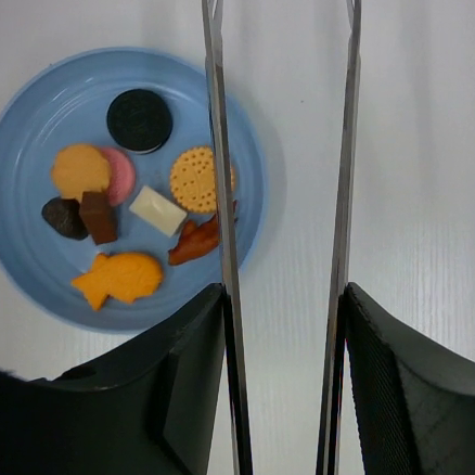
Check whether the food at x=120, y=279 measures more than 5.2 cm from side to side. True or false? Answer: False.
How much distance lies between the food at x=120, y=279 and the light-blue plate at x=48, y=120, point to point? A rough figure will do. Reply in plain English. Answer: Around 13 cm, point to point.
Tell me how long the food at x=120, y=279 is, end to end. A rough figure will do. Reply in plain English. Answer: Roughly 6 cm at its longest.
